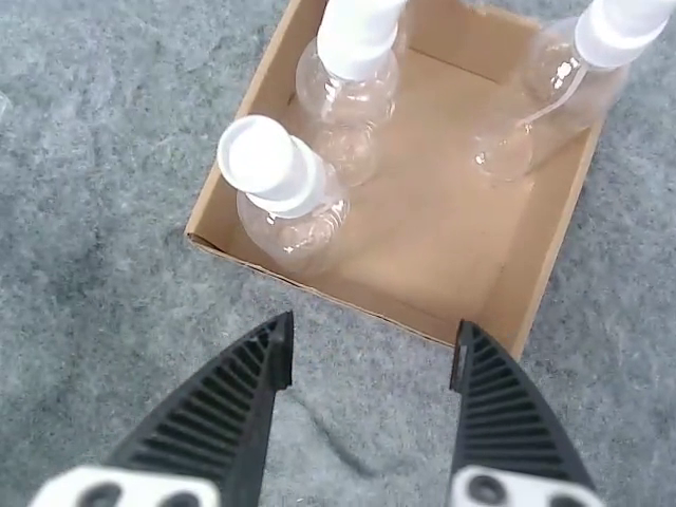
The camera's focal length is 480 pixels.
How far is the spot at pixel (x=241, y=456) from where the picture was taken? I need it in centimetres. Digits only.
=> 9
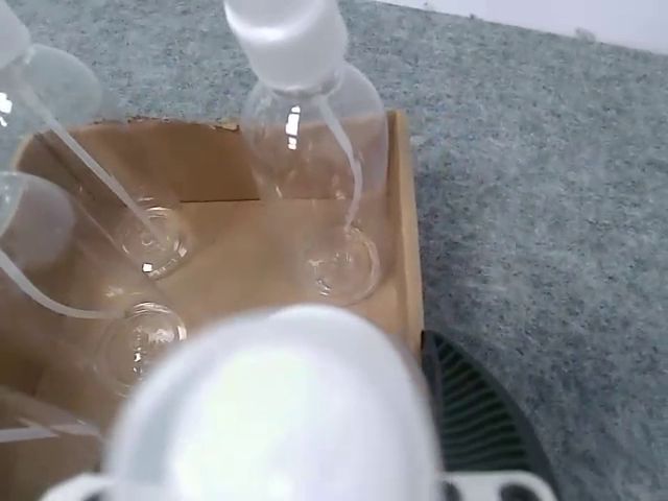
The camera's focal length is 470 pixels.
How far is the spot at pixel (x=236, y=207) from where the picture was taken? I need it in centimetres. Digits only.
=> 24
